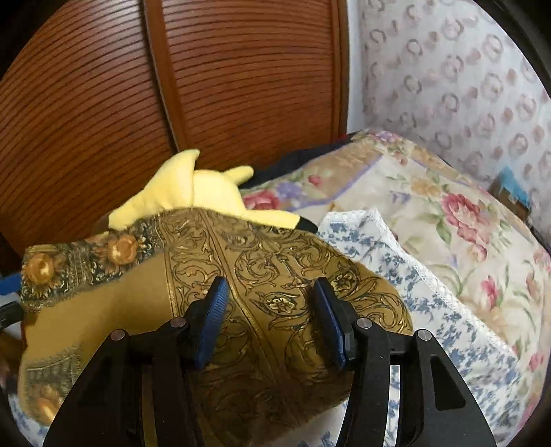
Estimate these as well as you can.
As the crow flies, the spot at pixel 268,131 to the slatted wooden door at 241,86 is 7.7 inches.
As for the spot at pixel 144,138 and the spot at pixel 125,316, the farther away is the spot at pixel 144,138.
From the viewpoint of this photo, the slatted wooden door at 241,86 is 20.2 inches away.
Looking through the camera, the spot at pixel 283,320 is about 3.6 inches away.
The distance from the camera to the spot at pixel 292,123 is 28.2 inches.
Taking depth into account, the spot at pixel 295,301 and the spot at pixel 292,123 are 29.5 inches apart.
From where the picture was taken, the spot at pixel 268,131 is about 26.4 inches away.
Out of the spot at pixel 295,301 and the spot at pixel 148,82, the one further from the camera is the spot at pixel 148,82.
